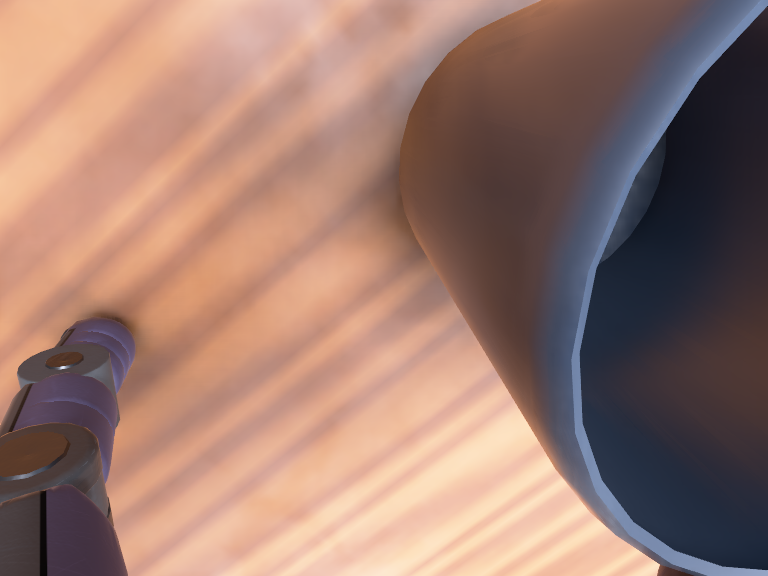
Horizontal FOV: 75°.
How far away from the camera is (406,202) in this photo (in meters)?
0.126

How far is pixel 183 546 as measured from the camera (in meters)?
0.168

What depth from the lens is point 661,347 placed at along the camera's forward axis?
0.362ft

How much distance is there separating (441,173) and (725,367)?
0.069 meters

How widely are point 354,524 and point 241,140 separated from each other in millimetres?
132

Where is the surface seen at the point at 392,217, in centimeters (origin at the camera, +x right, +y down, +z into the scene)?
(0.2, -1.9, 13.6)

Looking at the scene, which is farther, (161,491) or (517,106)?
(161,491)

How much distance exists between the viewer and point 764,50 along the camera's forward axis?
0.307ft

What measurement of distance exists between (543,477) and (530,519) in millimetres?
20

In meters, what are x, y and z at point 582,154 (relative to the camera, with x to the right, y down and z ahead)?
(0.017, -0.011, 0.043)

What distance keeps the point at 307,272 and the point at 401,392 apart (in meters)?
0.049

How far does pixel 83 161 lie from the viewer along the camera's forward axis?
0.395 ft

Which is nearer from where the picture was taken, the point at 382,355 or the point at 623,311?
the point at 623,311

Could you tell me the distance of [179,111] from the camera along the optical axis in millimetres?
119

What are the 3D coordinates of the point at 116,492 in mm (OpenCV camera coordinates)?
(-84, 64, 157)

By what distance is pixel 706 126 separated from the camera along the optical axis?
0.394 feet

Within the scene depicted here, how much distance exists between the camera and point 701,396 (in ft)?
0.313

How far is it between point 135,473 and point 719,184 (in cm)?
18.1

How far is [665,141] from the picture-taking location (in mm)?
135

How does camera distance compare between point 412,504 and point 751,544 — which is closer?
point 751,544

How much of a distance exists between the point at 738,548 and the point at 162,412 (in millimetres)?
140

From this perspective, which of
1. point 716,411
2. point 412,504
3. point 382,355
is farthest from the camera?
point 412,504

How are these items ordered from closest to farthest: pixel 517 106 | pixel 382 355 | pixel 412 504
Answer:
pixel 517 106
pixel 382 355
pixel 412 504
